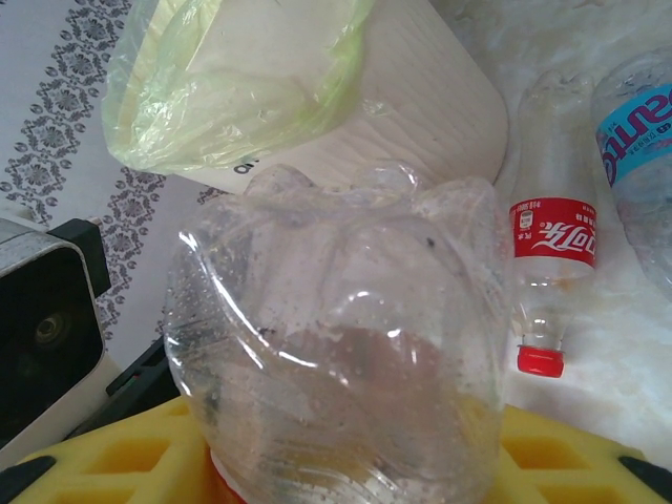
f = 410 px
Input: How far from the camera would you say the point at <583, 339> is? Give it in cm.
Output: 31.1 centimeters.
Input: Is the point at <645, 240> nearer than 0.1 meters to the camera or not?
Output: No.
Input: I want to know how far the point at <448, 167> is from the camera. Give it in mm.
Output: 361 millimeters.
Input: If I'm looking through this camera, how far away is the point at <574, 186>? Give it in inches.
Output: 12.4 inches.
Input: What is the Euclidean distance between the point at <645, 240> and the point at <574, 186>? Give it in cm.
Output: 7.4 centimeters.
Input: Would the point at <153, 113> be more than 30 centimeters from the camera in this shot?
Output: No.
